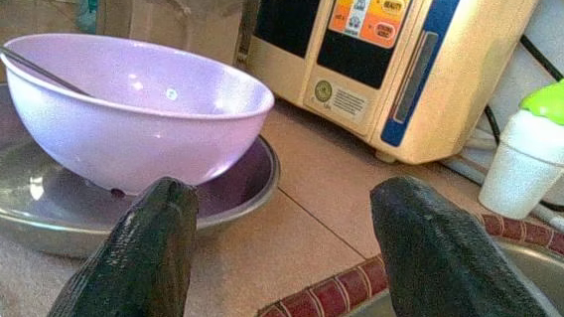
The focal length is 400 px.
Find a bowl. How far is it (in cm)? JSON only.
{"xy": [173, 117], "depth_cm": 16.5}
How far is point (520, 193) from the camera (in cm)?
30.3
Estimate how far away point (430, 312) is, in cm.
7.3
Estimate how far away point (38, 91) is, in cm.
16.5
